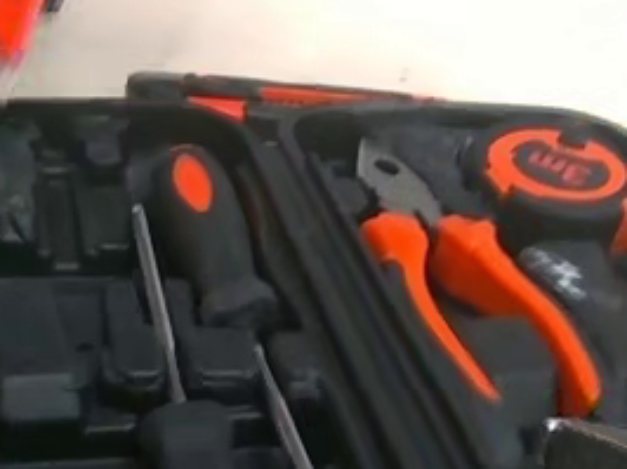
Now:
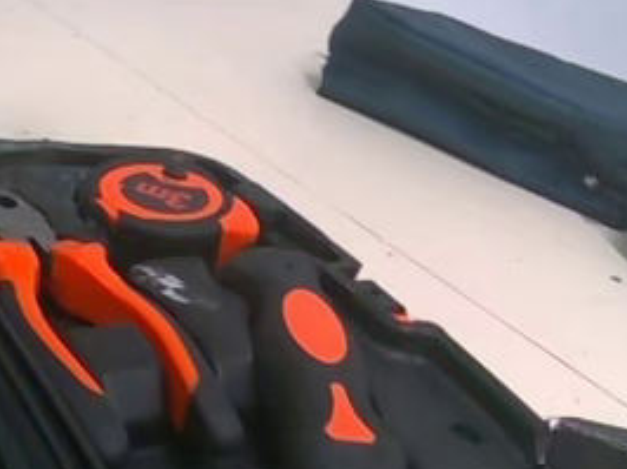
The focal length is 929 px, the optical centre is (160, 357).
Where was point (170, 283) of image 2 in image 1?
[567, 272]
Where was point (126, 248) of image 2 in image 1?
[516, 228]
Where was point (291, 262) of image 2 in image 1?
out of view
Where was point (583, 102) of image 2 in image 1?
out of view
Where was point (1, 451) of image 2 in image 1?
[396, 455]
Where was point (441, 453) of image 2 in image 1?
out of view
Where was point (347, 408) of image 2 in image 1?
out of view
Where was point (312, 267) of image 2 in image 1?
out of view
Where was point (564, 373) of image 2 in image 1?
out of view
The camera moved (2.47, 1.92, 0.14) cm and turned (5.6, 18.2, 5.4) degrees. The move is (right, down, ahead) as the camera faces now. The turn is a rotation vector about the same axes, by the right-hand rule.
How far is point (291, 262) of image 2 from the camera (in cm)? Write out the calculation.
Match in image 1: out of view, so can't triangulate
Estimated depth ~ 31.1 cm
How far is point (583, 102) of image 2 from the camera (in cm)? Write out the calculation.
Match in image 1: out of view, so can't triangulate
Estimated depth ~ 51.5 cm
